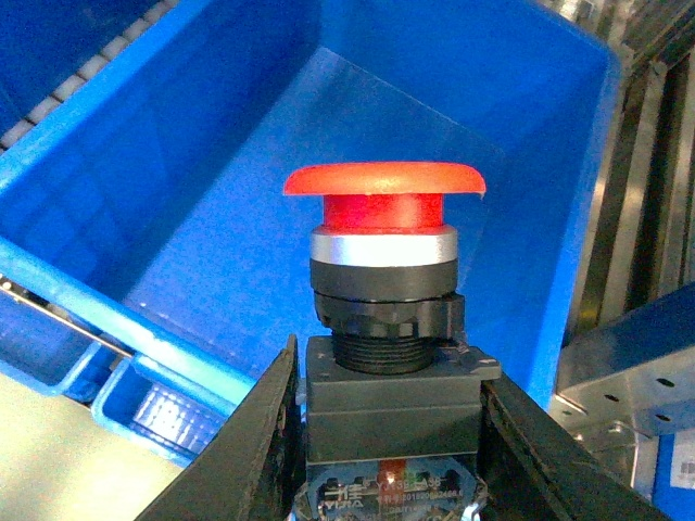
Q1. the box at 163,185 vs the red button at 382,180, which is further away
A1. box

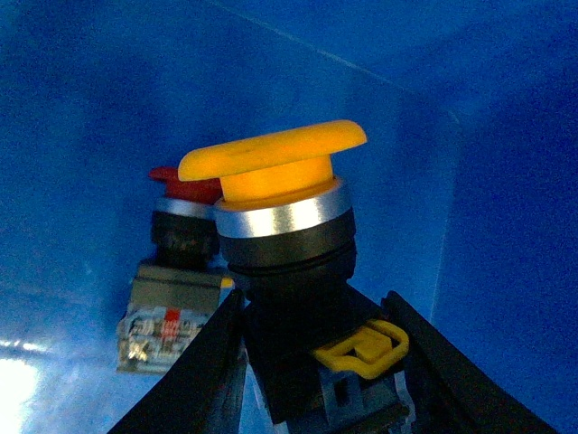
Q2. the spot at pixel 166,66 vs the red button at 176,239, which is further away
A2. spot at pixel 166,66

